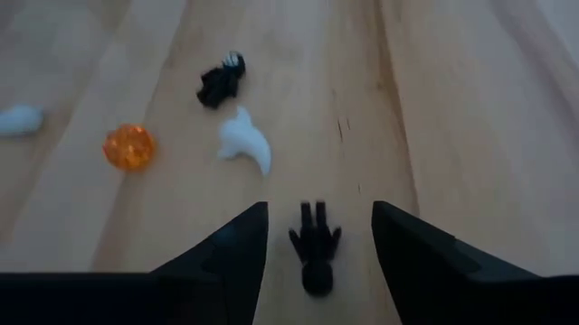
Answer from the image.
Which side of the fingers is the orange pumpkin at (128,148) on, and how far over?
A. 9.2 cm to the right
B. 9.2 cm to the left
B
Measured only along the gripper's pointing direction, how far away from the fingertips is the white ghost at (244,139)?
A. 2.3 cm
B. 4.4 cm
B
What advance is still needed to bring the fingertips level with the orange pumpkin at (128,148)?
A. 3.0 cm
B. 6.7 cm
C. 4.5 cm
C
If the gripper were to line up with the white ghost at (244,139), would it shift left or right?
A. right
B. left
B
